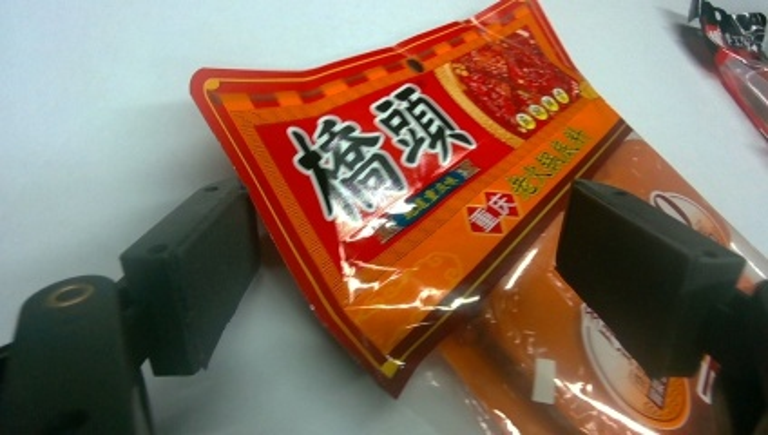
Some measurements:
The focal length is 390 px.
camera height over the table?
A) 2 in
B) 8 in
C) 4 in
C) 4 in
